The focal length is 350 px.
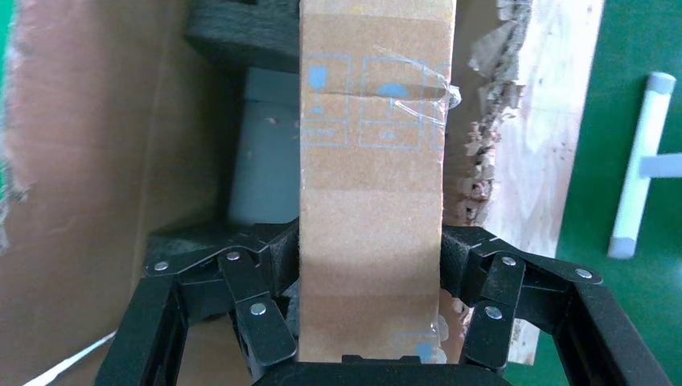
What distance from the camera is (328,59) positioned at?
0.118 meters

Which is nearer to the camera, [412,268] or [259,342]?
[259,342]

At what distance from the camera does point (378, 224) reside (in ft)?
0.406

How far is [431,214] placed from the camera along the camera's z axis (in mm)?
125

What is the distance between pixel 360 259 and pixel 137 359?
0.073 m

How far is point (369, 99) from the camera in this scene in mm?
119

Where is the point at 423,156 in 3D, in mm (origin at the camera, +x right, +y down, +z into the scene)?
(28, -14, 122)

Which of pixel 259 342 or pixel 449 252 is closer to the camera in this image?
pixel 259 342

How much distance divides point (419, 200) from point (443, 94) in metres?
0.038

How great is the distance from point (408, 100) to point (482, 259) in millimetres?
58

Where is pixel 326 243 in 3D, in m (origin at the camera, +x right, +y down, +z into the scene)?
(-0.006, 0.016, 0.124)

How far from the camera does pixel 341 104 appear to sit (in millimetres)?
119

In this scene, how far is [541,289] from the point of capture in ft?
0.338

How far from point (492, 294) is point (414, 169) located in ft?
0.160

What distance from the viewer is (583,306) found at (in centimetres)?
9.1

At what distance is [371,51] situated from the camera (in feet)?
0.387

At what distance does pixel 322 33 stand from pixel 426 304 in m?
0.101

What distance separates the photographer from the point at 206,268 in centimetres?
10.7

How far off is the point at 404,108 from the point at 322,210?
45 mm

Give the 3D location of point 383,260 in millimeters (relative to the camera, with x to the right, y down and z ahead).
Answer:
(14, 23, 125)

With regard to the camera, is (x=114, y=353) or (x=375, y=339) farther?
(x=375, y=339)
